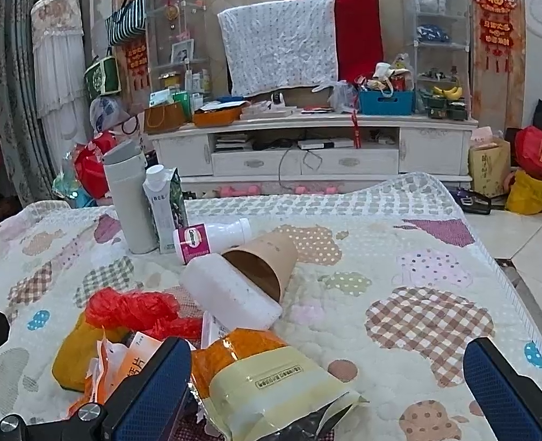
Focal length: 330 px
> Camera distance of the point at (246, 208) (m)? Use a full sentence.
The point at (246, 208) has a depth from the camera of 0.61 m.
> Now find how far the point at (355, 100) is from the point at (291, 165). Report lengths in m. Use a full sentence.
The distance separating the point at (291, 165) and the point at (355, 100) is roughly 0.52 m.
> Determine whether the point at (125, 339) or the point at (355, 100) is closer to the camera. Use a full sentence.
Checking the point at (125, 339) against the point at (355, 100), the one with less depth is the point at (125, 339).
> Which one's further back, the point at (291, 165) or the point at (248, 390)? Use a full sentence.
Looking at the point at (291, 165) and the point at (248, 390), the one further back is the point at (291, 165).
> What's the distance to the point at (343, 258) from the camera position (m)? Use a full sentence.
The camera sees the point at (343, 258) at a depth of 0.42 m.
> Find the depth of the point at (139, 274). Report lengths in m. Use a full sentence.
The depth of the point at (139, 274) is 0.44 m.
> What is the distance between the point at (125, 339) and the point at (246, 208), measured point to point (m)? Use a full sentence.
The segment joining the point at (125, 339) and the point at (246, 208) has a length of 0.36 m.
